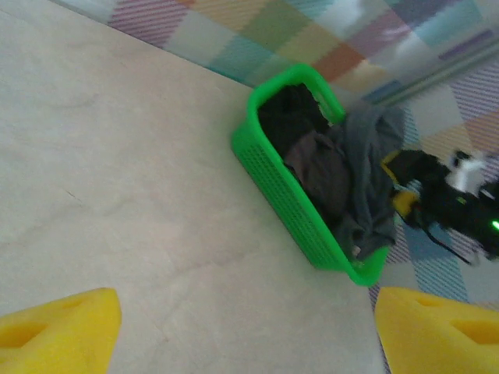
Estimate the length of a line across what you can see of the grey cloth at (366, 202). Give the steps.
Real size ≈ 26.7 cm
Opposite edges: (366, 108), (366, 257)
Size in the image = 257 - 108 = 149 px
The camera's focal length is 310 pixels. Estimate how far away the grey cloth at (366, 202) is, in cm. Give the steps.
Depth = focal length · real size / size in the image = 310 · 26.7 / 149 = 55.6 cm
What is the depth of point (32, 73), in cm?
34.8
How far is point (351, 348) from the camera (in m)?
0.575
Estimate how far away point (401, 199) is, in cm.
52.1
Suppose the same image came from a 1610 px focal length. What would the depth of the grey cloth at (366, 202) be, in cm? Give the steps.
Depth = focal length · real size / size in the image = 1610 · 26.7 / 149 = 288.5 cm
